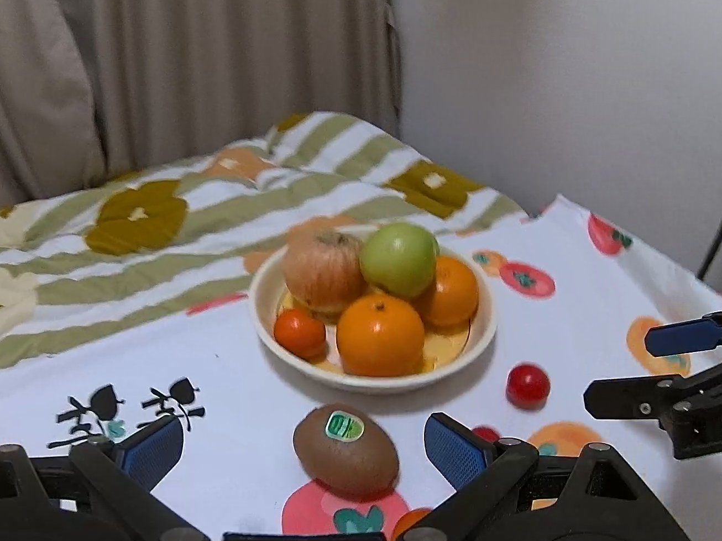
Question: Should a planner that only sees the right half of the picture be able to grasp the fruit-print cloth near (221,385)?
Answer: no

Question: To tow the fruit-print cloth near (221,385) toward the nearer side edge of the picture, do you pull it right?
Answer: no

